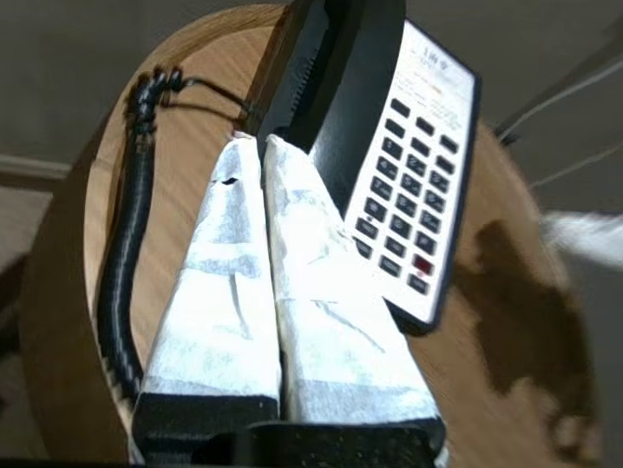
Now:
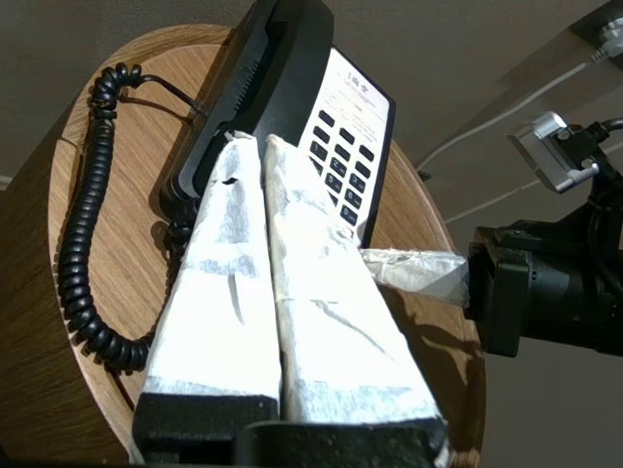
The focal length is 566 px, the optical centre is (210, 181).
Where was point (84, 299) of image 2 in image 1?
[126, 353]
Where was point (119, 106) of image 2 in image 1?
[159, 115]
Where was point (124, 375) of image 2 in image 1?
hidden
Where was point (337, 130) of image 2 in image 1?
[414, 121]
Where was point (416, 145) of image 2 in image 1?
[501, 108]
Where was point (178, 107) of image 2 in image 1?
[227, 107]
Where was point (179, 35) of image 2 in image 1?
[225, 21]
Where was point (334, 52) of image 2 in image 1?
[408, 26]
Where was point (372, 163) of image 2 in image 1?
[456, 155]
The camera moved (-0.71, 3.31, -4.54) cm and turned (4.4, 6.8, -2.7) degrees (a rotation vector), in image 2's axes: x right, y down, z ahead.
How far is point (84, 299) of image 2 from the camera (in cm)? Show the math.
Same point in image 1: (126, 353)
Lens distortion: small
Without the rotation = (126, 353) rotated by (-4.4, -6.8, 2.7) degrees = (43, 401)
Shift in y = 401 − 299 = 102 px
Pixels from centre = 401 − 181 = 220 px
Depth = (focal length × move down − pixels from centre × move ahead) ÷ shift = (566 × 3.31 − 220 × (-4.54)) ÷ 102 = (1873.46 − (-998.8)) ÷ 102 = 2872.26 ÷ 102 = 28.2 cm
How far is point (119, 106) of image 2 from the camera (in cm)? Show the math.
Same point in image 1: (159, 115)
Lens distortion: small
Without the rotation = (159, 115) rotated by (-4.4, -6.8, 2.7) degrees = (93, 154)
Shift in y = 154 − 106 = 48 px
Pixels from centre = 154 − 181 = -27 px
Depth = (focal length × move down − pixels from centre × move ahead) ÷ shift = (566 × 3.31 − (-27) × (-4.54)) ÷ 48 = (1873.46 − 122.58) ÷ 48 = 1750.88 ÷ 48 = 36.5 cm
